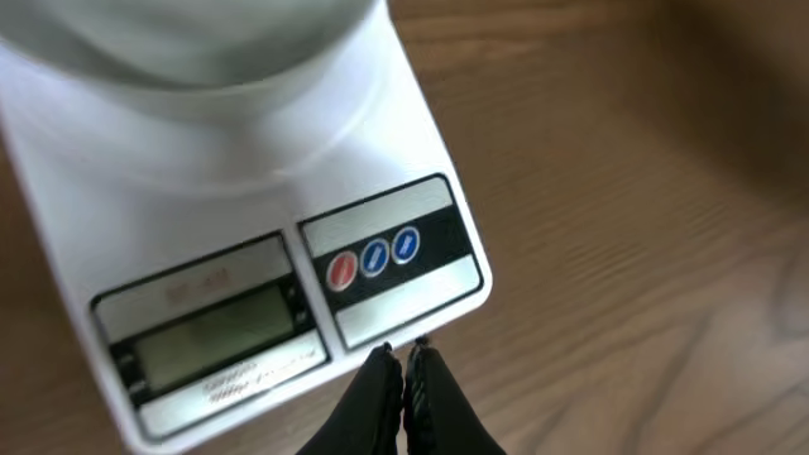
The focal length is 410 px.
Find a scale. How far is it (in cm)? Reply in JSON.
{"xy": [381, 140], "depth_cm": 17.6}
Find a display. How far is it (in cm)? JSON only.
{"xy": [209, 331], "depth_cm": 14.9}
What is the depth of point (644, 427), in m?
0.211
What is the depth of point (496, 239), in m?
0.208
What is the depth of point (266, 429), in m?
0.164
